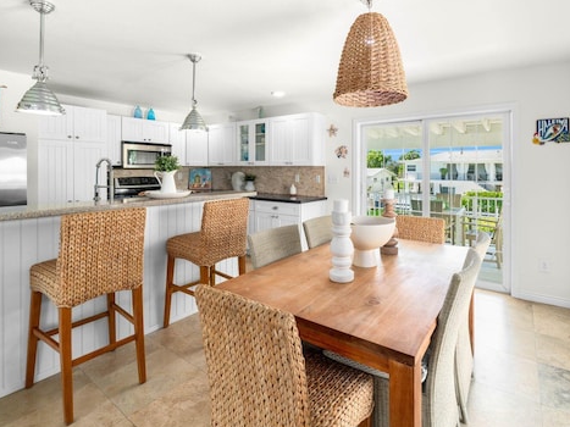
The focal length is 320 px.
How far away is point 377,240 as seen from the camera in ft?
5.28

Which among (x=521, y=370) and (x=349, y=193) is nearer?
(x=521, y=370)

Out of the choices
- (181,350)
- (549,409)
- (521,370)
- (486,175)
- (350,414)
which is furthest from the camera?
(486,175)

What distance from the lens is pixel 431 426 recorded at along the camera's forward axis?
1.20 meters

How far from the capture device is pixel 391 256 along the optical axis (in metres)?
1.92

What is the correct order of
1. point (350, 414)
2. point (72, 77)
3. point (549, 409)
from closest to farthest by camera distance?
point (350, 414)
point (549, 409)
point (72, 77)

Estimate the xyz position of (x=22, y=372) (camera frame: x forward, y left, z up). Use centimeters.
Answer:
(212, 149, -91)

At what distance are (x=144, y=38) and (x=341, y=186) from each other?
8.80 feet

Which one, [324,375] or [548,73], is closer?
[324,375]

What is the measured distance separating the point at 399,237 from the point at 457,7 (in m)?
1.67

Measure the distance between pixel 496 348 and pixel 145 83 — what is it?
4329mm

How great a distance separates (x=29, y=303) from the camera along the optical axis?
2104 mm

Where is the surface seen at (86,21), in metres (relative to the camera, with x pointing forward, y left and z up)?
(2.36, 1.37, 1.35)

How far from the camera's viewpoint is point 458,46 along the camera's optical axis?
2.43 m

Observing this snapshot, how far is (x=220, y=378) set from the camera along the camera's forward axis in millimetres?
1111

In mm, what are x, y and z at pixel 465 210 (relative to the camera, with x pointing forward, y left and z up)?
(3365, -2007, 36)

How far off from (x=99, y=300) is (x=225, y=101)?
3.31 metres

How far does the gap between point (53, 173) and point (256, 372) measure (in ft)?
13.1

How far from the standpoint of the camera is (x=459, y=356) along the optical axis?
155 cm

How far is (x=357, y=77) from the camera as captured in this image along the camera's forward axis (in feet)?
5.12

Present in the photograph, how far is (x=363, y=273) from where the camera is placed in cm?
162

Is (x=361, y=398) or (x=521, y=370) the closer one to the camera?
(x=361, y=398)

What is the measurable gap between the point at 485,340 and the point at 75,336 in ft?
9.36
